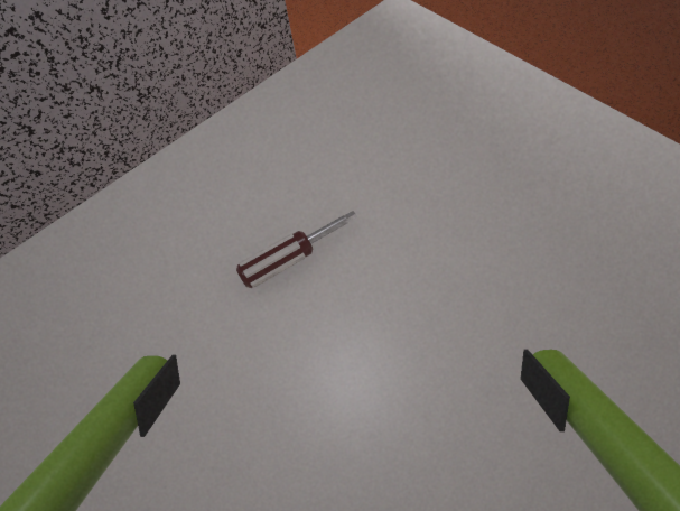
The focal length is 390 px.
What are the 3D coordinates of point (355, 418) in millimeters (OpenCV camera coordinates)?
(12, 124, 297)

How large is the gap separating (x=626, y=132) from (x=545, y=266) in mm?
182

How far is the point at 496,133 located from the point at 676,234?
181 millimetres

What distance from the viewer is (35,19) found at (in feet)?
1.695

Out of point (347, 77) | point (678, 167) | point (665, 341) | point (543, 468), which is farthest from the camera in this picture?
point (347, 77)

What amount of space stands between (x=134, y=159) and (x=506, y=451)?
30.71 inches

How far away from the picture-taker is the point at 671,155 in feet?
1.234

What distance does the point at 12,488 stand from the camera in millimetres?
295

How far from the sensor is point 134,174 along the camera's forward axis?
16.49 inches

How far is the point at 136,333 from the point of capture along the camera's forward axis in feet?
1.117

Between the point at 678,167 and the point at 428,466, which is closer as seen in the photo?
the point at 428,466

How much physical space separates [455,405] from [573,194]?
22.7 cm

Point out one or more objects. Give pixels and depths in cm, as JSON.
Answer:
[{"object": "screwdriver", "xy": [285, 253], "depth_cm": 33.5}]

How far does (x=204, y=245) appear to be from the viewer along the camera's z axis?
373mm

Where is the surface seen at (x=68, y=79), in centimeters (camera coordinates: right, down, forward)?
(-41.5, -27.0, 58.9)

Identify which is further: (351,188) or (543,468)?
(351,188)

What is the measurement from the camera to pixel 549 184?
37.3 centimetres

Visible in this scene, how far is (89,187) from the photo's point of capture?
0.730 m
